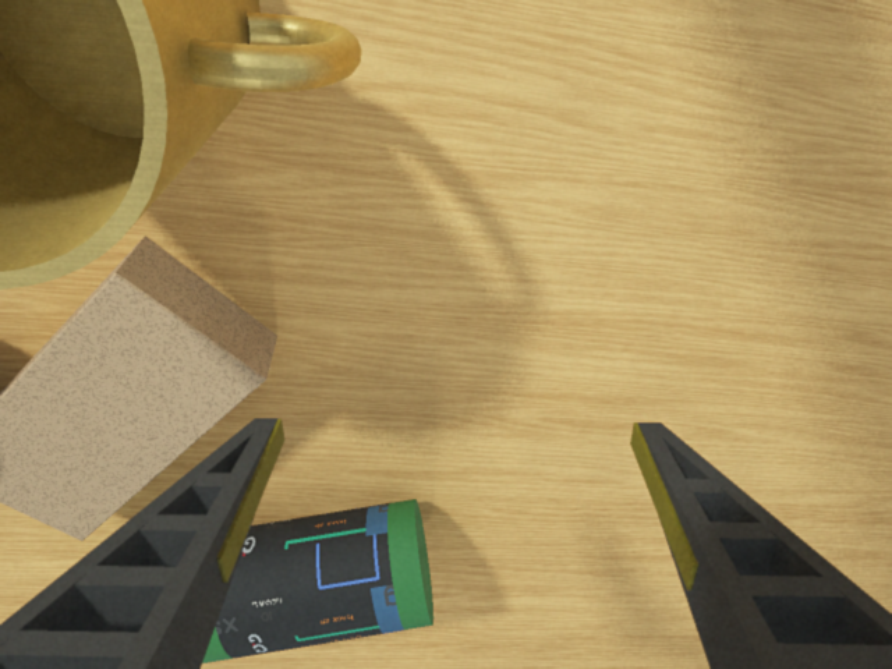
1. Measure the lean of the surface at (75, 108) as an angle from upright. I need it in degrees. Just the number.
90
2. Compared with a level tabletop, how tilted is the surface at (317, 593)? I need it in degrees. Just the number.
40
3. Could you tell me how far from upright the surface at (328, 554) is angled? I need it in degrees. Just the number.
19
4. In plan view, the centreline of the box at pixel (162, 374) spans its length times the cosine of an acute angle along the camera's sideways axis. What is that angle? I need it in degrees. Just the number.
42
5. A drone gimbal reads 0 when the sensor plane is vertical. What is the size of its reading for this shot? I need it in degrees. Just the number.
57
